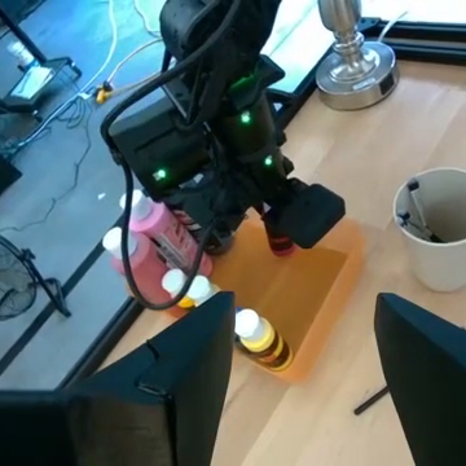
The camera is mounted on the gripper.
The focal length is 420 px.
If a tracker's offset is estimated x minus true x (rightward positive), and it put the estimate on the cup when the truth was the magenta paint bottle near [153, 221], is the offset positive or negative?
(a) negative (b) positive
(b)

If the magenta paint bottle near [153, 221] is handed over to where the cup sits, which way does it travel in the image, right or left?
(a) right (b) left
(a)

